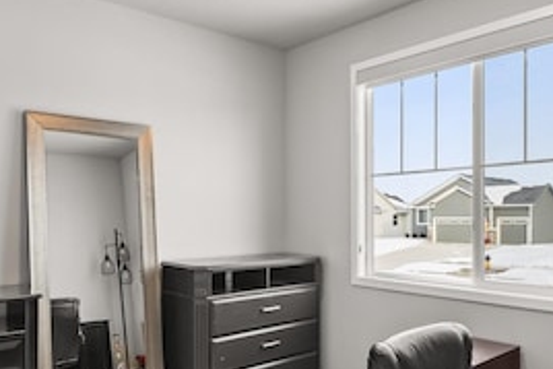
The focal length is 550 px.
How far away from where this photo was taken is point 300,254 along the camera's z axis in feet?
14.6

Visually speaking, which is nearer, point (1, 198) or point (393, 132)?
point (1, 198)

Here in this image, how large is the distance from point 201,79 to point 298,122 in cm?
88

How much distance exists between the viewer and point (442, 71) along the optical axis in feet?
11.9

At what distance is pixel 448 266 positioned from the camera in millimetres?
3564

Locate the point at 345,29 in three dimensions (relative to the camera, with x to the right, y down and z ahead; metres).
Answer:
(0.54, -1.15, 4.22)

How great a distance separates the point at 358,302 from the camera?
3949mm

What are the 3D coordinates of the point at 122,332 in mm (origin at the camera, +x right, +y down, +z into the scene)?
(-991, 985, 3578)

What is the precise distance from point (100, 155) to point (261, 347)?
5.51 ft

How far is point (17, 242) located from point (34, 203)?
26 cm

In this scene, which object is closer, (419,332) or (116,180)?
(419,332)

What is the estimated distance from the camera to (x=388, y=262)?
395 cm

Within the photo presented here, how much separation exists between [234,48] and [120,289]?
2.07 meters

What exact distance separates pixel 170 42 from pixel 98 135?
926 mm

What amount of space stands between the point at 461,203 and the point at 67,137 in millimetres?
2540

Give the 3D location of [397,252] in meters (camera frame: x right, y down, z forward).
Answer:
(0.89, 0.51, 3.92)

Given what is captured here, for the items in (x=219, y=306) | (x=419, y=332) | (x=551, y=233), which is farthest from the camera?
(x=219, y=306)

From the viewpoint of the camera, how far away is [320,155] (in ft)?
14.4

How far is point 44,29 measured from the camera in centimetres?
355

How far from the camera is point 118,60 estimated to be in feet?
12.6

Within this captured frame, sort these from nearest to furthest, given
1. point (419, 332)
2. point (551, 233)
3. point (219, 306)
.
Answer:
1. point (419, 332)
2. point (551, 233)
3. point (219, 306)

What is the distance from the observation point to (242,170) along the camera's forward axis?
4416 millimetres

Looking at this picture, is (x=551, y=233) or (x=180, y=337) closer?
(x=551, y=233)
